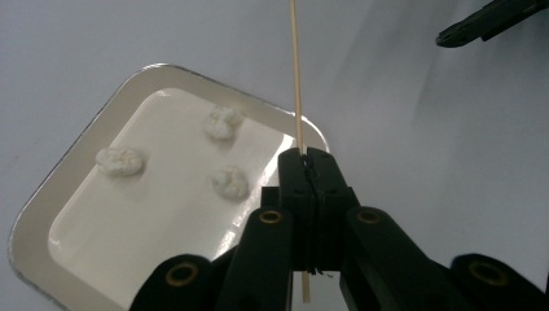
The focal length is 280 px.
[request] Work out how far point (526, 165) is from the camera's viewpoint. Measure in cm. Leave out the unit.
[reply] 17.1
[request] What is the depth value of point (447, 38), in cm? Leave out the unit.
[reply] 14.9
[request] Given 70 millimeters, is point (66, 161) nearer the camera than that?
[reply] nope
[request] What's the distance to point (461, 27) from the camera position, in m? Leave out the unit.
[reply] 0.144
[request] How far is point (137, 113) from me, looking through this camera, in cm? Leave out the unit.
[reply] 19.9
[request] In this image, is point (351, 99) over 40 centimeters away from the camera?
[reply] nope
